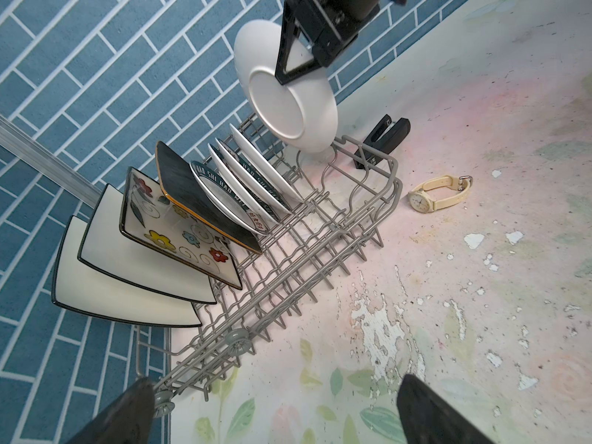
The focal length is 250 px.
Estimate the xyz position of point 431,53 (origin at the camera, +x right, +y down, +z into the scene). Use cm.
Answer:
(27.5, -32.2, 56.0)

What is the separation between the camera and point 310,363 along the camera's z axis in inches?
12.10

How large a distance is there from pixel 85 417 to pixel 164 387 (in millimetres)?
378

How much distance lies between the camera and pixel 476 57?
49.0 cm

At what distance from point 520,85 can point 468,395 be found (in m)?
0.42

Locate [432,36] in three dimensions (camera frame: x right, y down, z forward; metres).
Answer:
(0.293, -0.378, 0.597)

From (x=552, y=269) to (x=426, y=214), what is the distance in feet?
0.43

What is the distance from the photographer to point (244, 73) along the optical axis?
1.072 ft

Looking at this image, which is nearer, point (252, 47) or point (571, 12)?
point (252, 47)

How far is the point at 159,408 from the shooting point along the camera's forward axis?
0.243 feet

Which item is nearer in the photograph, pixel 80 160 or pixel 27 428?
pixel 27 428

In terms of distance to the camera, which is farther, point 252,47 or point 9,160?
point 9,160

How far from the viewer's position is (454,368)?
0.808 feet

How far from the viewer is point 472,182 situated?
35.2 centimetres

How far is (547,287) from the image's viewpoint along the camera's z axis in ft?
0.83

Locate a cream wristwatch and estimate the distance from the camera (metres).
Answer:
[438, 192], 0.367 metres

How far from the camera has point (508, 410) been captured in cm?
21.6

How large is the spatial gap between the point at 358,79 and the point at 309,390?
670 mm
